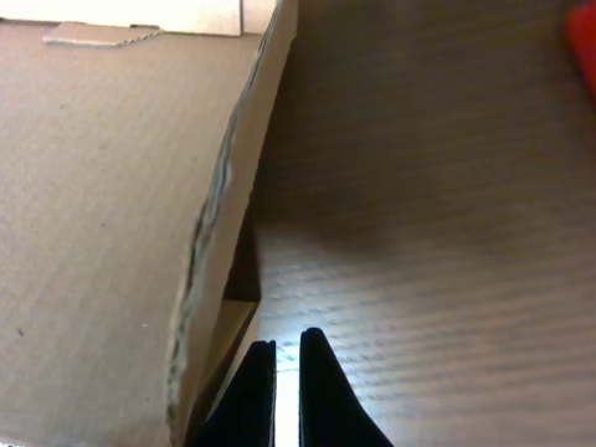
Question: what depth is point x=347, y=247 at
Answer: Roughly 5.9 in.

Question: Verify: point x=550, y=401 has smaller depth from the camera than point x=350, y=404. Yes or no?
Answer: No

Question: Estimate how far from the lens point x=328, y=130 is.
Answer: 5.8 in, roughly.

